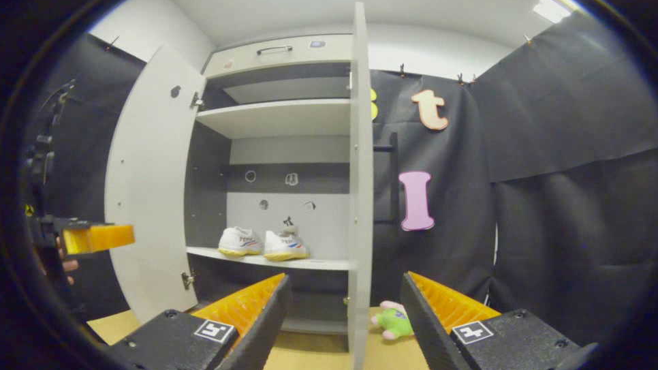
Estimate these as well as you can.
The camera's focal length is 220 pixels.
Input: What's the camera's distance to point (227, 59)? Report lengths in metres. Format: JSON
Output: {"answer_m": 0.576}
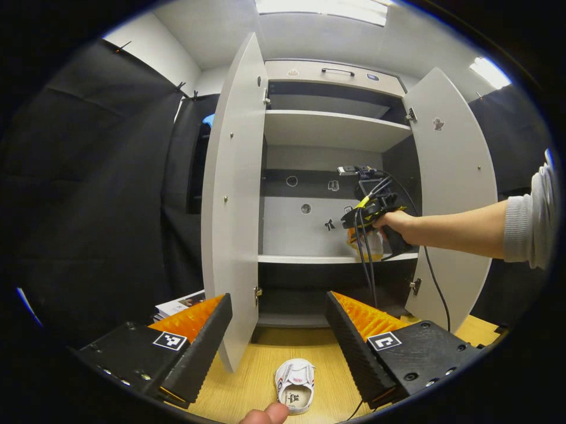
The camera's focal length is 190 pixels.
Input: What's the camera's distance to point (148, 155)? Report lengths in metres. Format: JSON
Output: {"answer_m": 0.668}
